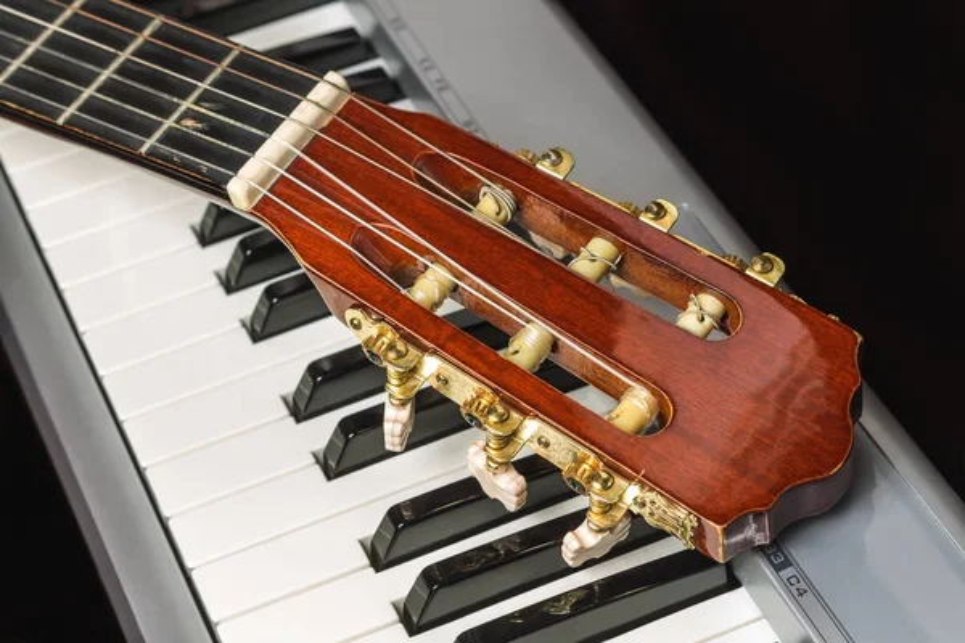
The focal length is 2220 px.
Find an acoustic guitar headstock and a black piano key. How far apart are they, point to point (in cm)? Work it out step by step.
Acoustic guitar headstock: pixel (571, 306), depth ≈ 63.4 cm
Black piano key: pixel (430, 426), depth ≈ 68.4 cm
Offset across the image ≈ 5.6 cm
Depth offset = 68.4 − 63.4 = 5.0 cm
Distance = √(offset across the image² + depth offset²) = √(5.6² + 5.0²) = 7.5 cm
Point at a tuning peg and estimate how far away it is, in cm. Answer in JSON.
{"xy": [592, 540], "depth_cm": 61.1}
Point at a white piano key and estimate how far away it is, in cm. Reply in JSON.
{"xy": [327, 545], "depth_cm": 66.8}
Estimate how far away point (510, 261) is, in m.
0.645
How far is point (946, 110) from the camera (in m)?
0.805
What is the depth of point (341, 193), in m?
0.663
